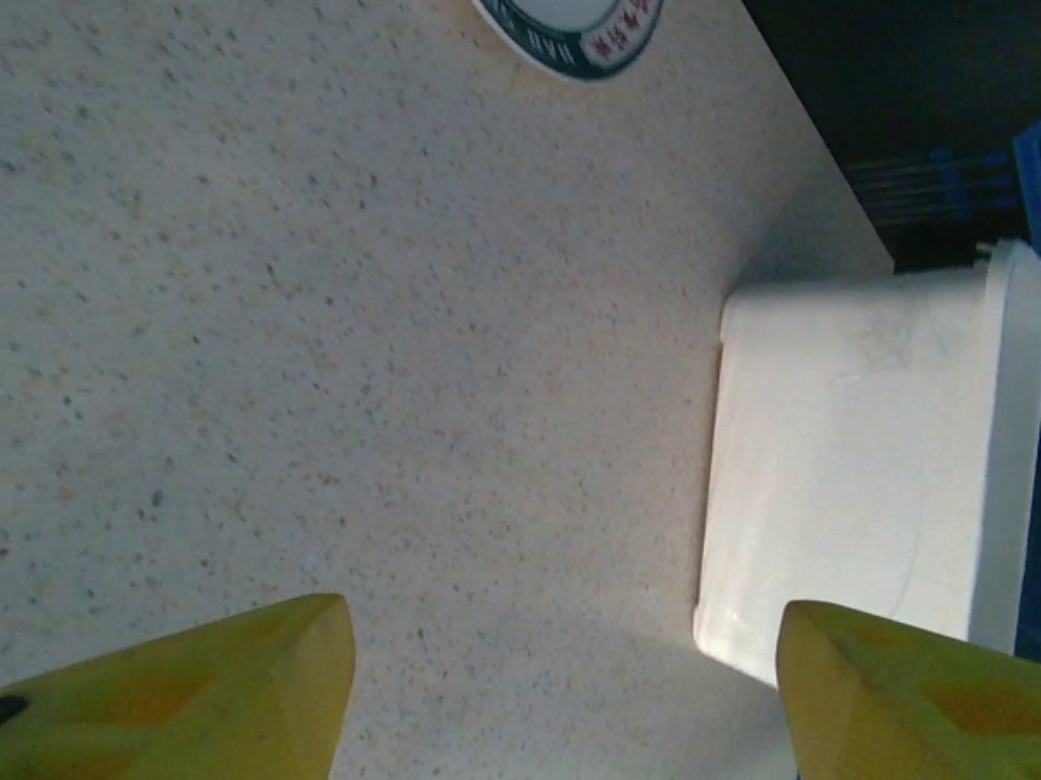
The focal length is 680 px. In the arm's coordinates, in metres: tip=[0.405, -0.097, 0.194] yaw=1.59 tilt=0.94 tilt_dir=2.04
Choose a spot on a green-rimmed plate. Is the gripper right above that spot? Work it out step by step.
Green-rimmed plate: pixel (562, 4)
Where the gripper would land: (120, 455)
Gap right in the image ≈ 0.200 m
Gap up in the image ≈ 0.195 m
Image right, in the arm's axes = (cos(yaw), sin(yaw)) = (cos(1.59), sin(1.59)) = (-0.019, 1.000)
Image up, in the arm's axes = (-sin(yaw), cos(yaw)) = (-1.000, -0.019)
Move = gap right × image right + gap up × image up = 0.200 × (-0.019, 1.000) + 0.195 × (-1.000, -0.019) = (-0.199, 0.196) m
Goal = tip + move = (0.405, -0.097) + (-0.199, 0.196) = (0.206, 0.099) m
Distance to move = √((-0.199)² + 0.196²) = 0.279 m
Lined up (within 0.02 m)? 0.279 ≥ 0.02, so no
